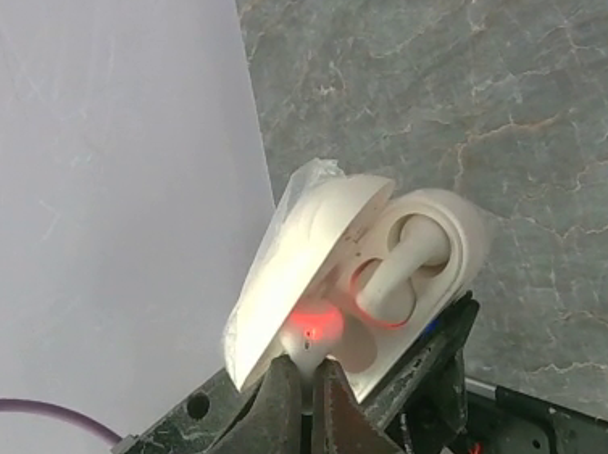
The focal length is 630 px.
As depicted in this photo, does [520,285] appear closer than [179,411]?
No

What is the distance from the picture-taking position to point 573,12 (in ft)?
1.092

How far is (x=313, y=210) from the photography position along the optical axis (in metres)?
0.128

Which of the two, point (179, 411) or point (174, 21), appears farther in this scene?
point (174, 21)

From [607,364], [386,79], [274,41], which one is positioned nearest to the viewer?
[607,364]

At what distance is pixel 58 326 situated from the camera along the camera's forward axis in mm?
633

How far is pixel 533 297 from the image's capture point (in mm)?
396

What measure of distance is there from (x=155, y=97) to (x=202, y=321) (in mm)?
248

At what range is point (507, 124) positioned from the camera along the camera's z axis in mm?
385

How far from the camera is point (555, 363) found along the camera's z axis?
391 millimetres

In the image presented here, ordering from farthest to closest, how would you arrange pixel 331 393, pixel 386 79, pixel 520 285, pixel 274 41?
pixel 274 41, pixel 386 79, pixel 520 285, pixel 331 393

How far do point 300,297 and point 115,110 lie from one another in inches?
22.46

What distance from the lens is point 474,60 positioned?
1.297 ft

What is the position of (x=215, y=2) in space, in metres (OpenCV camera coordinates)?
(-0.095, -0.240, 0.702)

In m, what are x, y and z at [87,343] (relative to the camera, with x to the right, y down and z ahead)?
(-0.223, 0.121, 0.648)

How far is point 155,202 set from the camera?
2.227ft

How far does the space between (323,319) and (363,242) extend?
19 millimetres

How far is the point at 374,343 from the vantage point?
0.471 ft

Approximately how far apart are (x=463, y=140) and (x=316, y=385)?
321mm

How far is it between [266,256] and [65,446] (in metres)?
0.601

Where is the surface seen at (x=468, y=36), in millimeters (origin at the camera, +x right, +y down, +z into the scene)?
(102, -117, 396)

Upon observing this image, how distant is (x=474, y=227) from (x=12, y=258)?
0.570m

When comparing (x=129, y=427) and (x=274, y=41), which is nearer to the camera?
(x=274, y=41)
